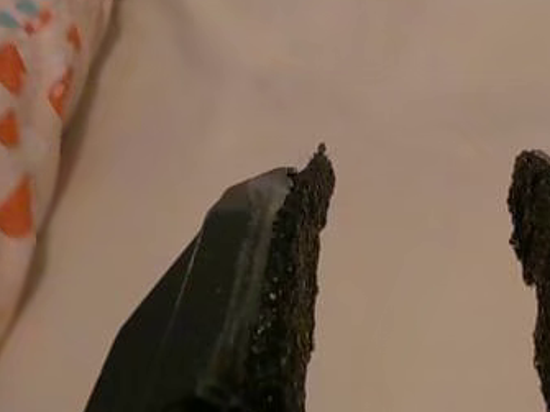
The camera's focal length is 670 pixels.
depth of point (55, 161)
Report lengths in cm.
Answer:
42.4
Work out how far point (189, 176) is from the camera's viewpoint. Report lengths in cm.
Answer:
42.6
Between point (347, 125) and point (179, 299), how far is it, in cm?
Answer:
35.0
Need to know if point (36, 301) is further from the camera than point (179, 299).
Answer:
Yep.
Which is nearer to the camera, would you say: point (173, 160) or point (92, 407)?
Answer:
point (92, 407)
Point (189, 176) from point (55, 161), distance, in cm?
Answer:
8.1
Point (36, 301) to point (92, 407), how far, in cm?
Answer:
34.8
